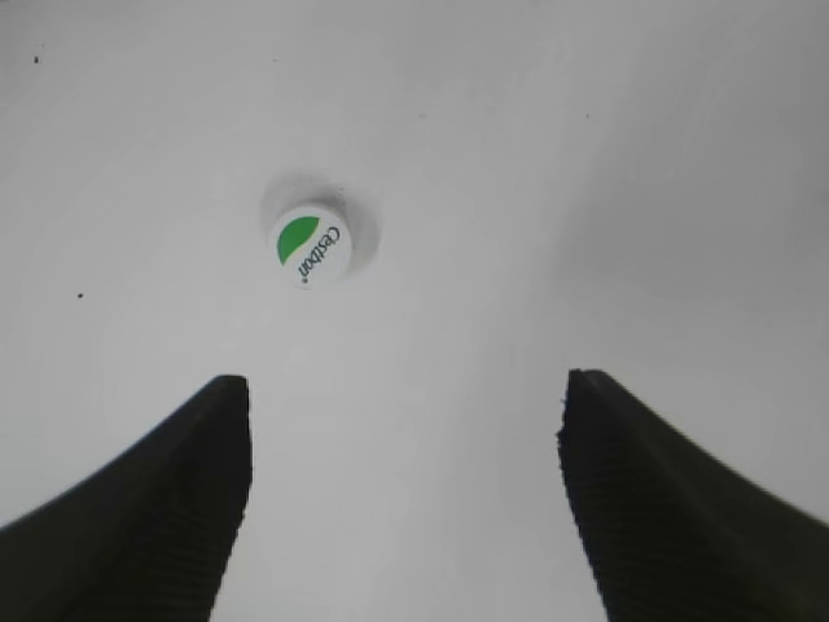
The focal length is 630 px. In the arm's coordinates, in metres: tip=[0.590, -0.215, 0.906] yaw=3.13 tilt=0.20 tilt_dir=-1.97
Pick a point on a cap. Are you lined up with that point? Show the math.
Cap: at (312, 248)
Spot straight below the gripper: (379, 275)
Offset right in the image: about -0.024 m
Offset up in the image: about 0.014 m
Image right, in the arm's axes = (cos(yaw), sin(yaw)) = (cos(3.13), sin(3.13)) = (-1.000, 0.012)
Image up, in the arm's axes = (-sin(yaw), cos(yaw)) = (-0.012, -1.000)
Move = offset right * image right + offset up * image up = -0.024 * (-1.000, 0.012) + 0.014 * (-0.012, -1.000) = (0.024, -0.014) m
Target = tip + move = (0.590, -0.215) + (0.024, -0.014) = (0.614, -0.229) m
Distance to move = sqrt(0.024^2 + (-0.014)^2) = 0.028 m
Lined up (within 0.02 m)? 0.028 >= 0.02, so no
